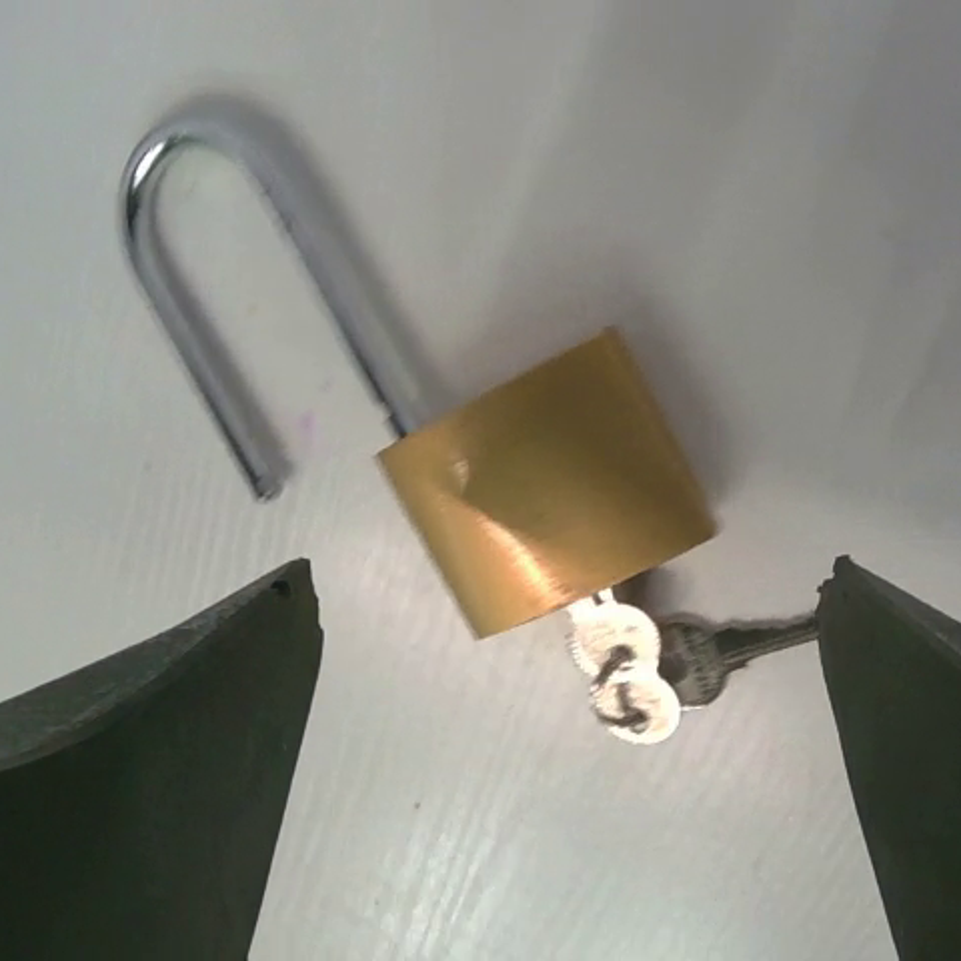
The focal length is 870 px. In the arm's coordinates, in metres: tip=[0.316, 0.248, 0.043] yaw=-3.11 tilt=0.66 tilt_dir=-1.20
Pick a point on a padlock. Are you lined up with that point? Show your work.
Padlock: at (545, 485)
Spot straight below the gripper: (590, 550)
Gap right in the image ≈ -0.010 m
Gap up in the image ≈ 0.012 m
Image right, in the arm's axes = (cos(yaw), sin(yaw)) = (cos(-3.11), sin(-3.11)) = (-1.000, -0.032)
Image up, in the arm's axes = (-sin(yaw), cos(yaw)) = (0.032, -1.000)
Move = gap right × image right + gap up × image up = -0.010 × (-1.000, -0.032) + 0.012 × (0.032, -1.000) = (0.010, -0.012) m
Target = tip + move = (0.316, 0.248) + (0.010, -0.012) = (0.326, 0.236) m
Distance to move = √(0.010² + (-0.012)²) = 0.016 m
Lined up (within 0.02 m)? 0.016 < 0.02, so yes
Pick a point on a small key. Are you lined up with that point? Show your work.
Small key: at (705, 651)
Spot straight below the gripper: (590, 550)
Gap right in the image ≈ 0.020 m
Gap up in the image ≈ -0.029 m
Image right, in the arm's axes = (cos(yaw), sin(yaw)) = (cos(-3.11), sin(-3.11)) = (-1.000, -0.032)
Image up, in the arm's axes = (-sin(yaw), cos(yaw)) = (0.032, -1.000)
Move = gap right × image right + gap up × image up = 0.020 × (-1.000, -0.032) + (-0.029) × (0.032, -1.000) = (-0.021, 0.028) m
Target = tip + move = (0.316, 0.248) + (-0.021, 0.028) = (0.295, 0.276) m
Distance to move = √((-0.021)² + 0.028²) = 0.035 m
Lined up (within 0.02 m)? 0.035 ≥ 0.02, so no
